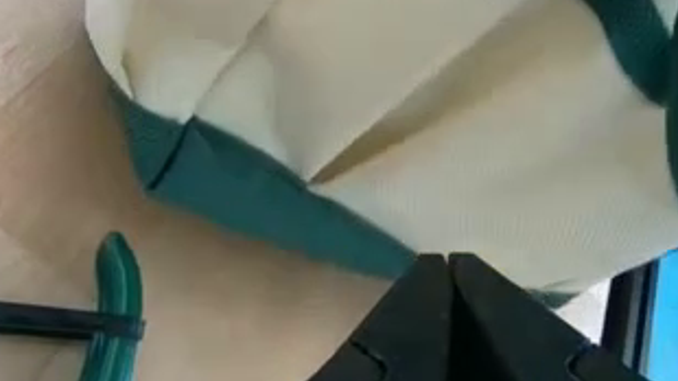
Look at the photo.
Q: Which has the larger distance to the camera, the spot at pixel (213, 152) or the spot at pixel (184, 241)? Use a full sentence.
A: From the camera's viewpoint, the farther of the spot at pixel (213, 152) and the spot at pixel (184, 241) is the spot at pixel (184, 241).
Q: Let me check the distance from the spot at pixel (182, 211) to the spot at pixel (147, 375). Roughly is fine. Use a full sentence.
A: The Euclidean distance from the spot at pixel (182, 211) to the spot at pixel (147, 375) measures 2 inches.
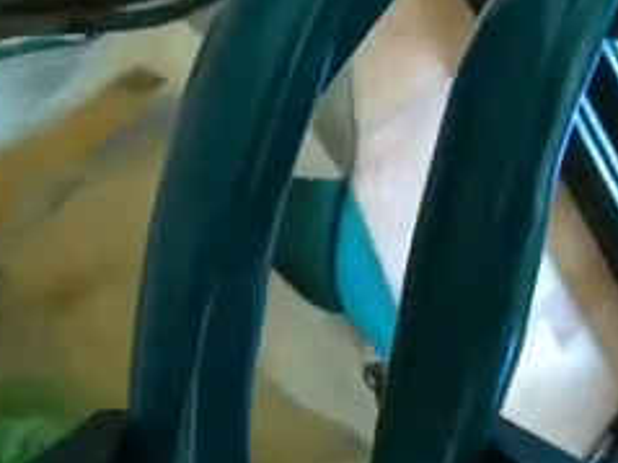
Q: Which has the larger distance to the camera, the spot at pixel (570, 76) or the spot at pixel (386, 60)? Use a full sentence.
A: From the camera's viewpoint, the farther of the spot at pixel (570, 76) and the spot at pixel (386, 60) is the spot at pixel (386, 60).
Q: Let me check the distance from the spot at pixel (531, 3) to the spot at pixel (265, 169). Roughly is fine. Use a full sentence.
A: The Euclidean distance from the spot at pixel (531, 3) to the spot at pixel (265, 169) measures 1 inch.
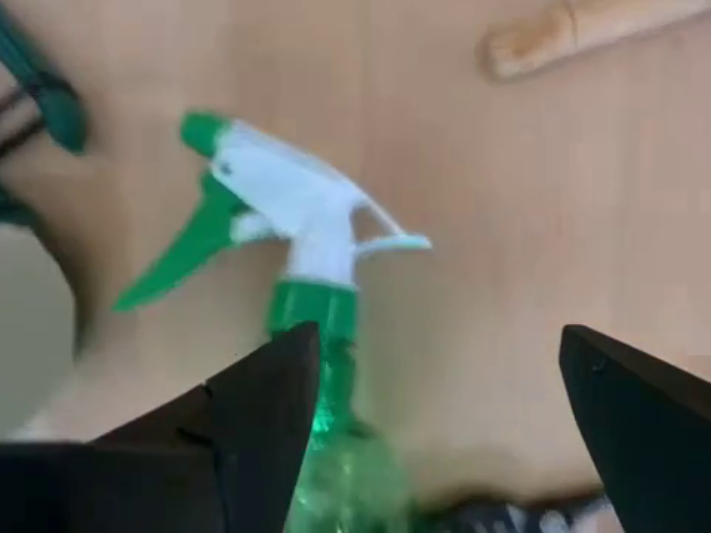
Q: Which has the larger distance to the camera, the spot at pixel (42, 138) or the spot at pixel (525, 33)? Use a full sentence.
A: From the camera's viewpoint, the farther of the spot at pixel (42, 138) and the spot at pixel (525, 33) is the spot at pixel (42, 138).
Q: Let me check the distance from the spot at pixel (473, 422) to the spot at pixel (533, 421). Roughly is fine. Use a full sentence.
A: The Euclidean distance from the spot at pixel (473, 422) to the spot at pixel (533, 421) measures 1 inch.
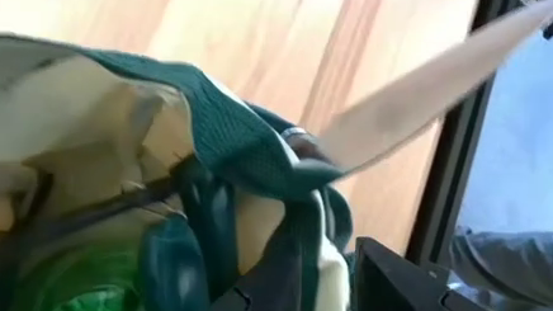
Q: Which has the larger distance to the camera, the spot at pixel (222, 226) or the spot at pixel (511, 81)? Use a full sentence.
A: From the camera's viewpoint, the farther of the spot at pixel (222, 226) and the spot at pixel (511, 81) is the spot at pixel (511, 81).
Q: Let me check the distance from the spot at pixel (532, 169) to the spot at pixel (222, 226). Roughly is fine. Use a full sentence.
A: The Euclidean distance from the spot at pixel (532, 169) to the spot at pixel (222, 226) measures 58 inches.
